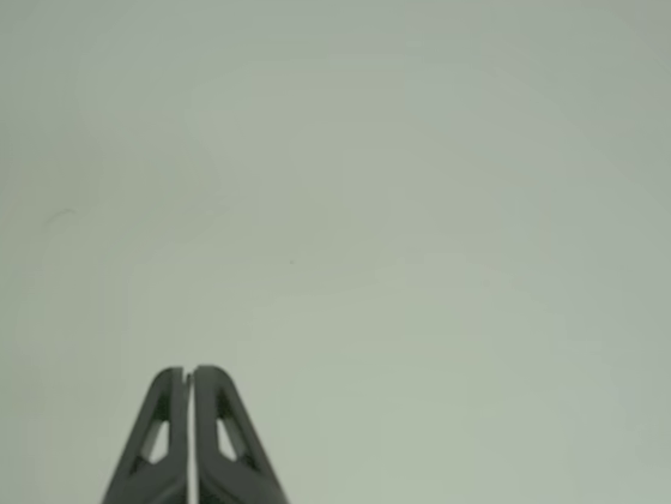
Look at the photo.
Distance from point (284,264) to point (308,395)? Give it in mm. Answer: about 171mm
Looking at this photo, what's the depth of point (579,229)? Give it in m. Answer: about 0.684m
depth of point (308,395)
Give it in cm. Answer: about 69.3cm
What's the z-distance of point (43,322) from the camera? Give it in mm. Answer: about 585mm
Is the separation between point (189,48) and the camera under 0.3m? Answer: no
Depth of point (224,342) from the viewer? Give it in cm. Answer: about 64.5cm
